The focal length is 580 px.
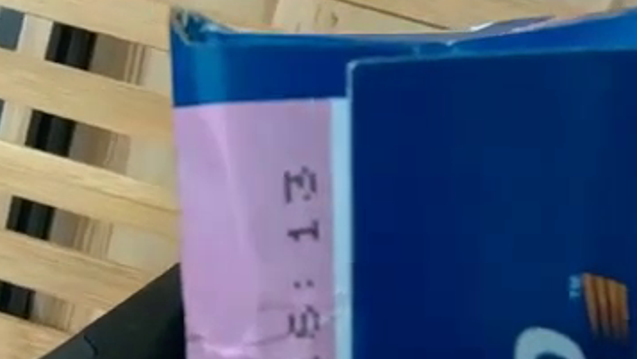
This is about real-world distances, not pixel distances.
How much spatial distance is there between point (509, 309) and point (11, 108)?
158 millimetres

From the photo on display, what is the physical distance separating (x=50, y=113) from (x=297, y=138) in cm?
13.3

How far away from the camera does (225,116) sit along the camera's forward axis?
5.8cm

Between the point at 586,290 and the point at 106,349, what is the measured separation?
0.051 metres

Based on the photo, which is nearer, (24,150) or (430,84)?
(430,84)

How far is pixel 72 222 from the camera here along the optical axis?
16.8cm

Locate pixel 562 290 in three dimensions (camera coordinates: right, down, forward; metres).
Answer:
(0.022, 0.010, 0.054)

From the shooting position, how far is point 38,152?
165 mm

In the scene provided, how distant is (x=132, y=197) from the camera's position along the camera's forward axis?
167mm

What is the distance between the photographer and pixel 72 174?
165 mm

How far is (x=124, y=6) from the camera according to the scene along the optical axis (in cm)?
16.2

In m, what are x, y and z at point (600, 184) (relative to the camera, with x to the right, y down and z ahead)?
(0.024, 0.000, 0.053)

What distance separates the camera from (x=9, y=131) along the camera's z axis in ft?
0.539

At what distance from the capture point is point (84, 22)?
0.162m

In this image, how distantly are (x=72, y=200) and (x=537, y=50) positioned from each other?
0.147 metres

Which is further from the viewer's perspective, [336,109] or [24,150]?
[24,150]

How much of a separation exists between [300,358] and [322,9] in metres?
0.129

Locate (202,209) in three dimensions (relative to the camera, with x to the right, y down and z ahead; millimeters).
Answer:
(-13, 3, 61)

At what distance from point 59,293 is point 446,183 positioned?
0.149m

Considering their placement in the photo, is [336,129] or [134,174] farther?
[134,174]

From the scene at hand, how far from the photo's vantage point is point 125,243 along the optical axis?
168 mm
